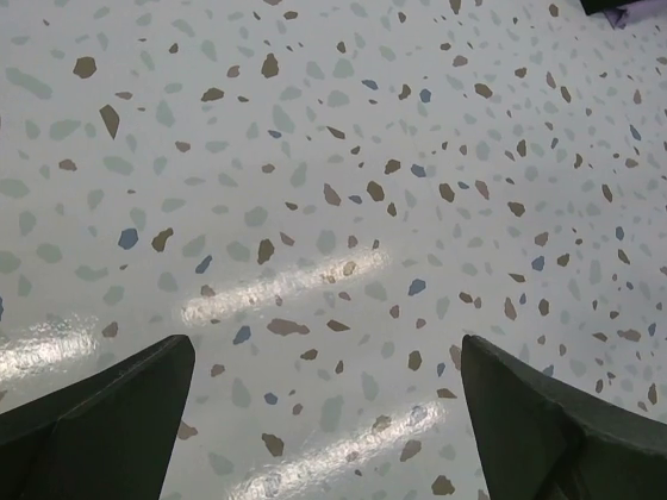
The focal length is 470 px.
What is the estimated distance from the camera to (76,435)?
8.4 centimetres

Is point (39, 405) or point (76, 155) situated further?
point (76, 155)

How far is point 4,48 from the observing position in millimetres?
337

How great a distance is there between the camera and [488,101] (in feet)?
1.536

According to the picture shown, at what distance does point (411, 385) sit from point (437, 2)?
15.17 inches

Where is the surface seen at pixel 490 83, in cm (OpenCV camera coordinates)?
(16.1, -17.0, 47.6)

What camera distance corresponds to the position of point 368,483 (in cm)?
32.9

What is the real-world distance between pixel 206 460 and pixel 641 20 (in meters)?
0.711

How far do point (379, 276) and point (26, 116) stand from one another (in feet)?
0.912

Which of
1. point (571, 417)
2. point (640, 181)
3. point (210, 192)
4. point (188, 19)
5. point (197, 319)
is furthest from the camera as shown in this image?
point (640, 181)

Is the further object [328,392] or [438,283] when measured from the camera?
[438,283]

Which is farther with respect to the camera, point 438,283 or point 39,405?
point 438,283

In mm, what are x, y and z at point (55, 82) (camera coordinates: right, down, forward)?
(-199, -119, 341)

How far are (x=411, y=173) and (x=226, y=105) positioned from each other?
166 millimetres

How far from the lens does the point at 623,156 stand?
0.512 meters

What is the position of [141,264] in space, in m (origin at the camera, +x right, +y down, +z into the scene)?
(-0.132, 0.011, 0.324)

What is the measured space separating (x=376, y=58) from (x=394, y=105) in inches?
1.92

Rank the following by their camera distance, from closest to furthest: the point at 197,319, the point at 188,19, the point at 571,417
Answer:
the point at 571,417, the point at 197,319, the point at 188,19

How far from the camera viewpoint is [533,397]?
91mm

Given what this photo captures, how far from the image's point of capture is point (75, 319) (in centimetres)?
30.2

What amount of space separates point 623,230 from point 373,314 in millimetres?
308

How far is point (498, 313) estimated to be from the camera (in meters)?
0.403

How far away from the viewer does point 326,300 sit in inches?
14.09
